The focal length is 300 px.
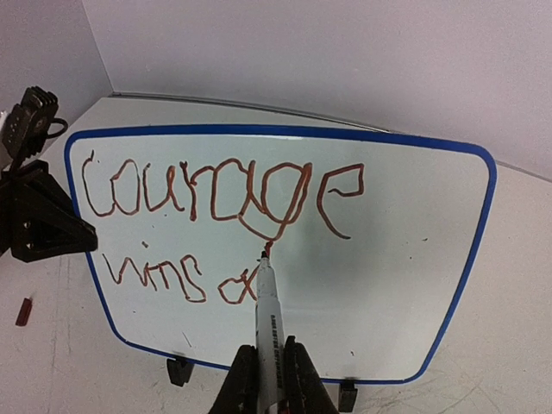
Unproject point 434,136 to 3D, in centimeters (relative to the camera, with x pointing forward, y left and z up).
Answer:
(47.4, -30.0, 13.0)

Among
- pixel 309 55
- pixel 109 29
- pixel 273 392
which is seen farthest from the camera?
pixel 109 29

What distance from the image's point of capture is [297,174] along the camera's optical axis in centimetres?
17.1

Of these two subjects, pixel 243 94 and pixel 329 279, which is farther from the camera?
pixel 243 94

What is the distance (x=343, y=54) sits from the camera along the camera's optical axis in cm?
43.3

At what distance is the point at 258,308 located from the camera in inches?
4.45

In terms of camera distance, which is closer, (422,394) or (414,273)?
(414,273)

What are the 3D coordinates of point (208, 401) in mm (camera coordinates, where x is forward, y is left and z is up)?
(245, 60, -189)

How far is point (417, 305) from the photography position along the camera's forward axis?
0.190 meters

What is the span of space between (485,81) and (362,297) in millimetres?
416

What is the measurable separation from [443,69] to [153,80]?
1.996 ft

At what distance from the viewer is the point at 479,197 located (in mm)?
154

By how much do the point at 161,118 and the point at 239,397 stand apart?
579 mm

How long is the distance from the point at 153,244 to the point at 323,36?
41.0 centimetres

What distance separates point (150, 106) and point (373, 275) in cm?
58.8

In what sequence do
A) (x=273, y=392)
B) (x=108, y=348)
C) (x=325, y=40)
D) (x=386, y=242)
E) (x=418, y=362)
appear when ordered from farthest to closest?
1. (x=325, y=40)
2. (x=108, y=348)
3. (x=418, y=362)
4. (x=386, y=242)
5. (x=273, y=392)

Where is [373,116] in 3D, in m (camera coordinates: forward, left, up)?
(0.499, -0.189, 0.165)

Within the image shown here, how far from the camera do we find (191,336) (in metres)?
0.238

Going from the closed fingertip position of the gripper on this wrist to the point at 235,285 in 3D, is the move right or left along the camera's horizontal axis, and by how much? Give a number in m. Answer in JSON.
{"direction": "left", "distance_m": 0.026}

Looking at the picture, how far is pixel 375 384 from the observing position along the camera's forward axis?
228 millimetres

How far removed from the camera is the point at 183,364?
248 mm

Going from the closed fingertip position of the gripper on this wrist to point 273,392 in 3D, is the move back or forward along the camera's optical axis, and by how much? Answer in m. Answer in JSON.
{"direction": "back", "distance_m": 0.021}

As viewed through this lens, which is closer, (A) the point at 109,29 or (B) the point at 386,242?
(B) the point at 386,242

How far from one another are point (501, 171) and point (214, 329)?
51.3 centimetres

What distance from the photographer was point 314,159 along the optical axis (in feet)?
0.542

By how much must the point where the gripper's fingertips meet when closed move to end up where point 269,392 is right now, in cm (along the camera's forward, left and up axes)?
(-2.0, 0.2, -0.1)

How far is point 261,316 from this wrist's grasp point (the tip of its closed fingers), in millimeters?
18
